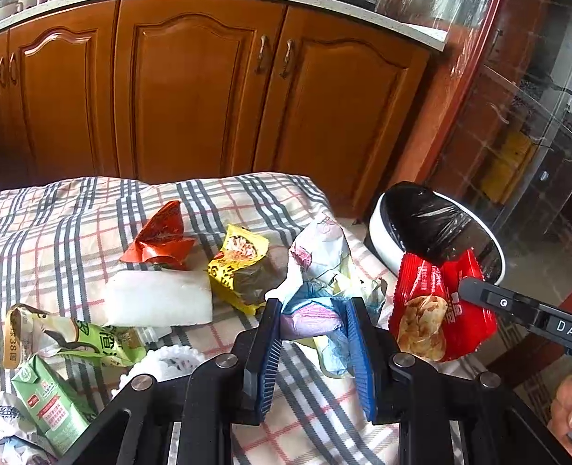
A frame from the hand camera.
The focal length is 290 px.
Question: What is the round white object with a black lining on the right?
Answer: It looks like a bin or bucket with a black liner.

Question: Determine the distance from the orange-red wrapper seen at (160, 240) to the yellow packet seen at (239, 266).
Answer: 74 millimetres.

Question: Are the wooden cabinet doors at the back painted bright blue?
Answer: No, the cabinet doors are brown wood.

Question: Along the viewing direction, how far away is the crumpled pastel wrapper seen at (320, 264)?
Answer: 142 millimetres.

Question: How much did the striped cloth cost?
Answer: Can't tell from the photo.

